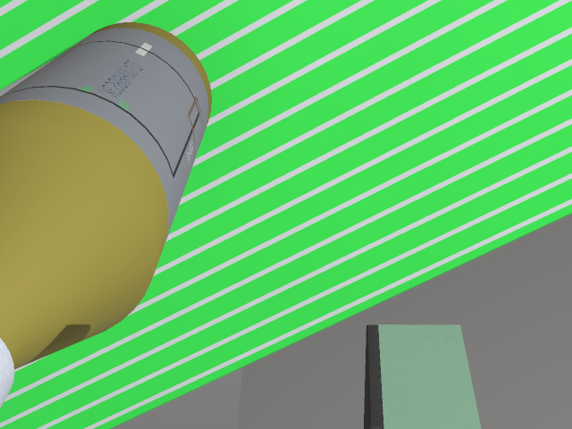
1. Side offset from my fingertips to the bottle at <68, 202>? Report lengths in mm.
35 mm to the left.
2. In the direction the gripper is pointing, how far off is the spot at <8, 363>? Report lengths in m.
0.025 m.
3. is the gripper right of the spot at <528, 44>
Nope.
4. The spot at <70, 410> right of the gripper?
Nope.
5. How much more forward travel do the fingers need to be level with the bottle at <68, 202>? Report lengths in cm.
6.6 cm.
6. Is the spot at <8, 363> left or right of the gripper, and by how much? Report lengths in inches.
1.4 in to the left.
